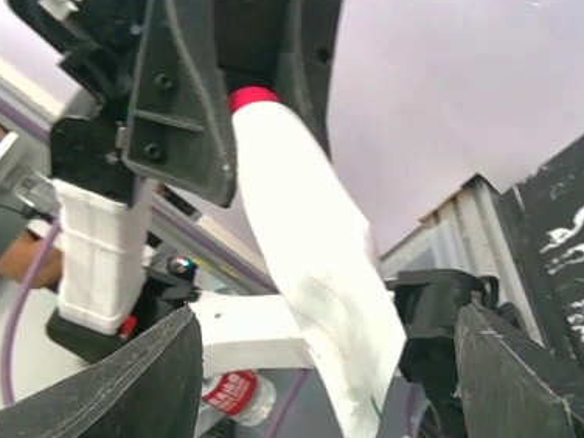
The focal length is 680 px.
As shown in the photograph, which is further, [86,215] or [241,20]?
[86,215]

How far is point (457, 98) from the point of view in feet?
2.491

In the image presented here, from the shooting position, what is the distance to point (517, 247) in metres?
0.681

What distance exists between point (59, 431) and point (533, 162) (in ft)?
2.585

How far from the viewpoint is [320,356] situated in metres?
0.175

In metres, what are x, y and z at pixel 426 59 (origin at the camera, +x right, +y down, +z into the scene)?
(0.149, -0.175, 0.736)

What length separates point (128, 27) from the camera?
0.357 metres

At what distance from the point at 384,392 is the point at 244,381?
0.712 meters

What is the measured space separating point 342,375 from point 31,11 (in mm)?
282

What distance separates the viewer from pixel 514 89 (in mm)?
749

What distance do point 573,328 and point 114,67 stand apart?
422 millimetres

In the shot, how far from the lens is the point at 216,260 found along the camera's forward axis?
2.797 feet

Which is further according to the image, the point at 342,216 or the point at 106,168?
the point at 106,168

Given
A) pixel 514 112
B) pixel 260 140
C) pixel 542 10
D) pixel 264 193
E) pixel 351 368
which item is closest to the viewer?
pixel 351 368

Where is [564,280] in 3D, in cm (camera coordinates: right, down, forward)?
(25.1, 5.6, 60.1)

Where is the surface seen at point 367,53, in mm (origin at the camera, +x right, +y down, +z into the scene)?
(84, -181, 737)

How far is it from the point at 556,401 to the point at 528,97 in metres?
0.726

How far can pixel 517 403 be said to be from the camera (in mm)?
92

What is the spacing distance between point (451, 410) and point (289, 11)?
0.355m

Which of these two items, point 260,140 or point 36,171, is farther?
point 36,171

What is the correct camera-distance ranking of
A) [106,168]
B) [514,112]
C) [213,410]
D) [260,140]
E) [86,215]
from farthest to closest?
[213,410] → [514,112] → [86,215] → [106,168] → [260,140]

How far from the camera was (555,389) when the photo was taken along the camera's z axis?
8.9cm

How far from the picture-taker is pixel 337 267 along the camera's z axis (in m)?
0.166
